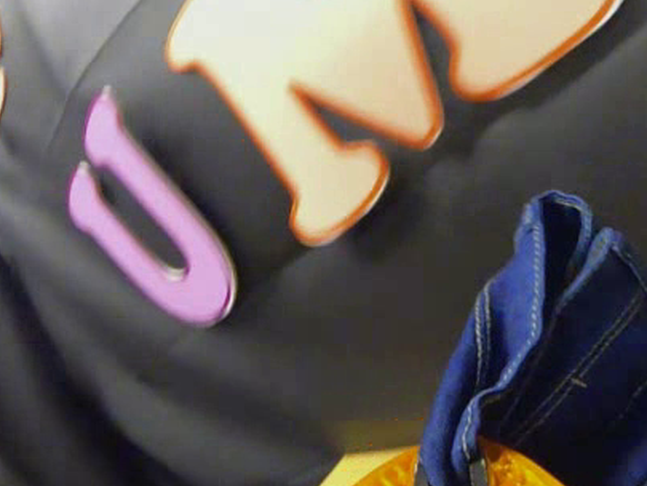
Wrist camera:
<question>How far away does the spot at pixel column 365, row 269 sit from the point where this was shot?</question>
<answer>55.7 cm</answer>
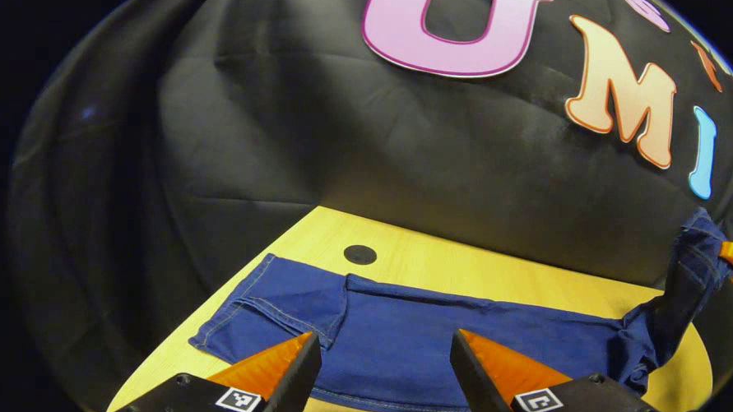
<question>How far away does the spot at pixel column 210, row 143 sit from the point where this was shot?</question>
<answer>44.9 cm</answer>
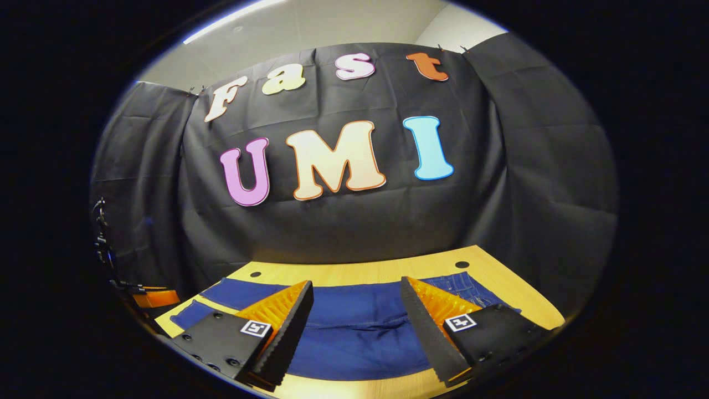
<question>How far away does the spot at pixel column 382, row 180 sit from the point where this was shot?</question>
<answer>77.2 cm</answer>
